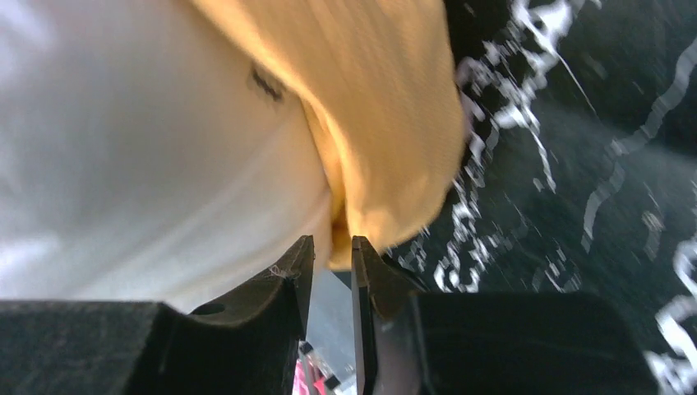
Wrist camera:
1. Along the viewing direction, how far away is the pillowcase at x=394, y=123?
18.9 centimetres
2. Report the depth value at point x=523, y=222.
23.2 centimetres
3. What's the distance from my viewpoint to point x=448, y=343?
3.2 centimetres
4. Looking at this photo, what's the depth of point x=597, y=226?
19.4 centimetres
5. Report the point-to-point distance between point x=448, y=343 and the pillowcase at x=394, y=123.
16.7 centimetres
